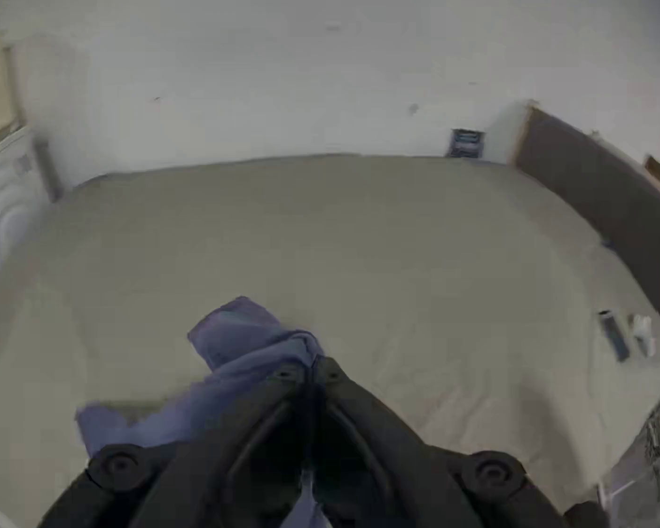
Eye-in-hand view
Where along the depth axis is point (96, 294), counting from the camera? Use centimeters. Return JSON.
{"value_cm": 40.3}

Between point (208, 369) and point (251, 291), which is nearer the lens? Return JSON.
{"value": "point (208, 369)"}

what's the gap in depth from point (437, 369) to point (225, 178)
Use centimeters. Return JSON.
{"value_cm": 41.2}

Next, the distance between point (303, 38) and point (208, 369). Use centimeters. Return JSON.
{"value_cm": 96.5}

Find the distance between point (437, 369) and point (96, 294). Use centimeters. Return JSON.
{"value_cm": 64.8}

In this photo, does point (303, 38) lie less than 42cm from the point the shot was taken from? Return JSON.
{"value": false}

